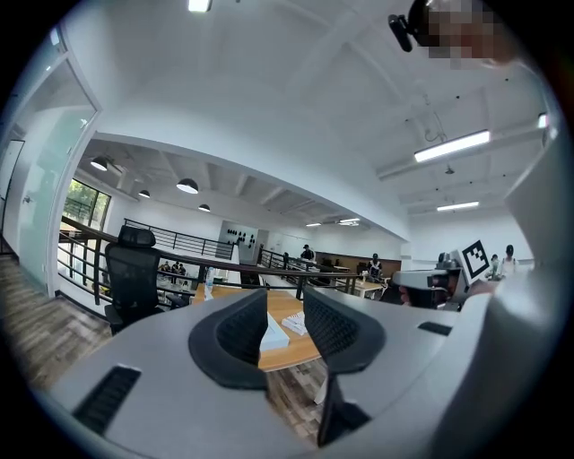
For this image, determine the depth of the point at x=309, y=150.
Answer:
Around 2.03 m.
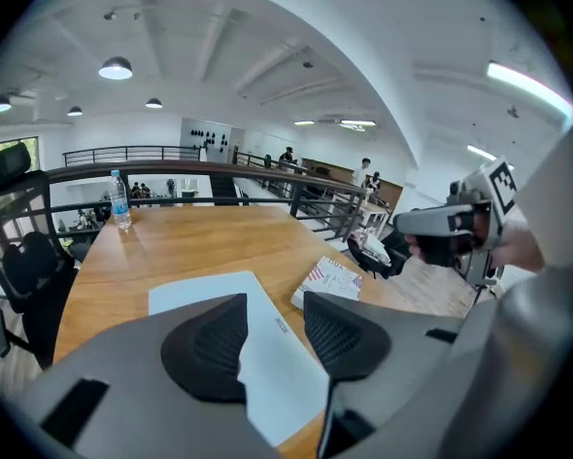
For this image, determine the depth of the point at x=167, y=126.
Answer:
Around 3.73 m.
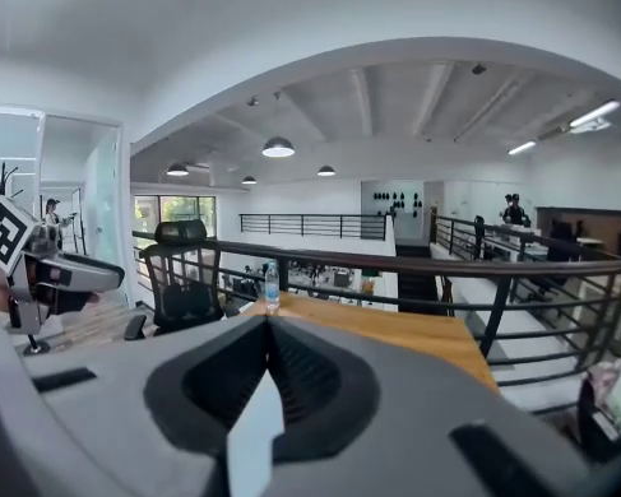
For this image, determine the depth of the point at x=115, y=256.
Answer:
Around 1.65 m.
